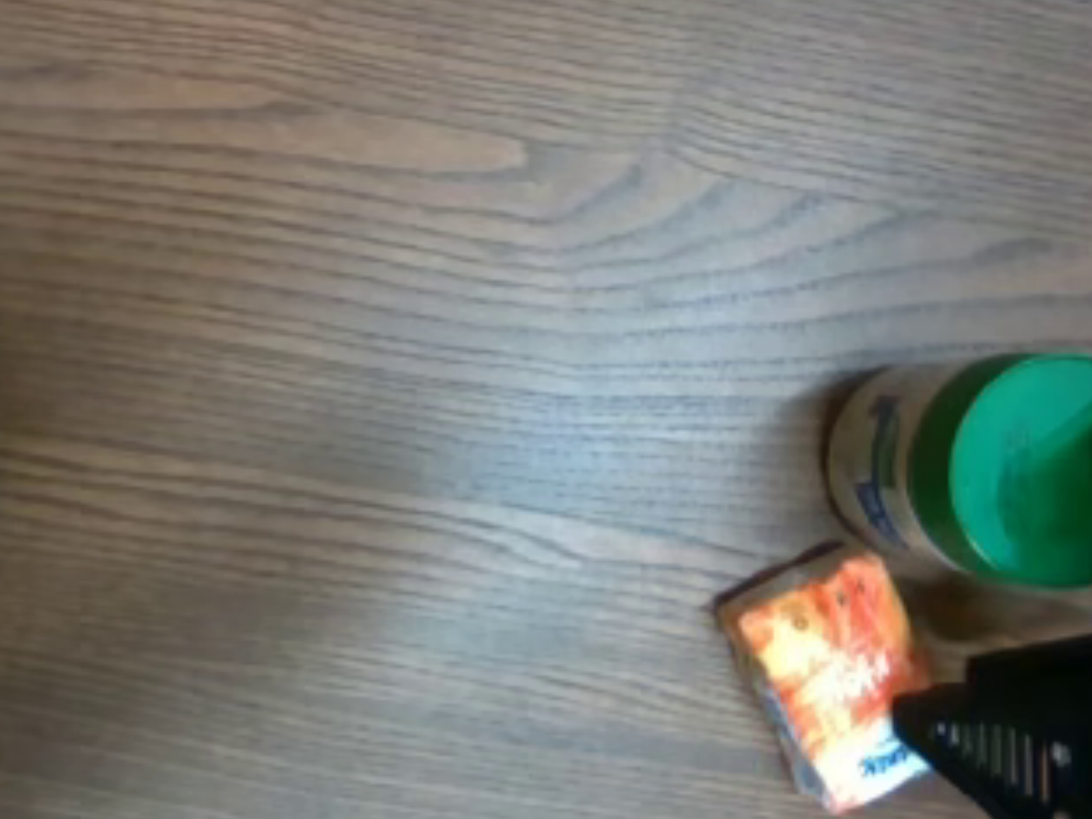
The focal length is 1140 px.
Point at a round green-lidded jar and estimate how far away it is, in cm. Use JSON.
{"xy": [971, 442], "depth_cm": 30.8}
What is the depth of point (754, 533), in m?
0.39
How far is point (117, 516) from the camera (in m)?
0.38
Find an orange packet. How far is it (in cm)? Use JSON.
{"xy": [817, 628], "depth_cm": 36.5}
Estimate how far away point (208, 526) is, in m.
0.38
